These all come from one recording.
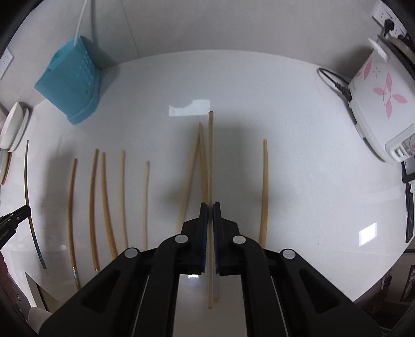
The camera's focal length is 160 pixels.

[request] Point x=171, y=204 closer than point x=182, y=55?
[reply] yes
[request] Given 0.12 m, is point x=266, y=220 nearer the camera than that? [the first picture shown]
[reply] no
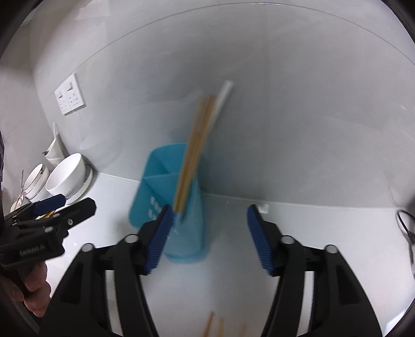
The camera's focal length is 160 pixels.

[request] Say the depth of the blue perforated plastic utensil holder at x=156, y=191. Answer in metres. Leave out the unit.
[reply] 0.238
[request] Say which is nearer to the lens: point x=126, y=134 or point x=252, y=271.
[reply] point x=252, y=271
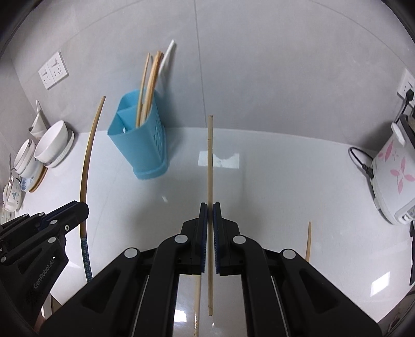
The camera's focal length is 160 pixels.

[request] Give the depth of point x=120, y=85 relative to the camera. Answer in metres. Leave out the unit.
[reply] 0.298
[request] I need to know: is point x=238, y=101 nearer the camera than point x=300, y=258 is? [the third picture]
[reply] no
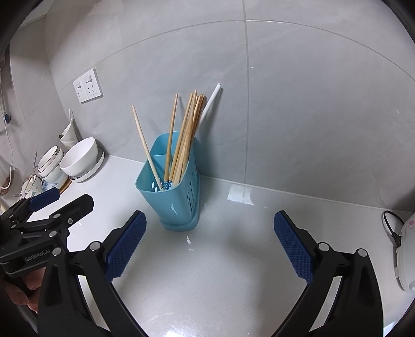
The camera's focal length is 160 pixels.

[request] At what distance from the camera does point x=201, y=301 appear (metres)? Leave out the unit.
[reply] 0.200
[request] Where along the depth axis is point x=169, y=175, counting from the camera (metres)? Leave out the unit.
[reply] 0.280
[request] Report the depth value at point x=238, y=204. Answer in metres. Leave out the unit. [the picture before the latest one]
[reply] 0.285
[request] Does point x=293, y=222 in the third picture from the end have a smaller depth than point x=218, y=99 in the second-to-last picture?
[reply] yes
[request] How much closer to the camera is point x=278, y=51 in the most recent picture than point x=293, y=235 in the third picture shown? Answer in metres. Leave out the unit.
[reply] 0.082
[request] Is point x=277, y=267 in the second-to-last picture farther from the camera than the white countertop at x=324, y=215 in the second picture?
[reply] no
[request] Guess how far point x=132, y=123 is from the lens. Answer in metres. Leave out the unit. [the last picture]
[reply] 0.362
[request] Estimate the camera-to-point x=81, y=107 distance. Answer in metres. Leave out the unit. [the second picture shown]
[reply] 0.270
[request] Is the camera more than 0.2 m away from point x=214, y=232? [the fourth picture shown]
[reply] yes
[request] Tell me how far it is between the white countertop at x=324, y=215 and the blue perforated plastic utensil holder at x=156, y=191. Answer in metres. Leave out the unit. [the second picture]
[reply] 0.328
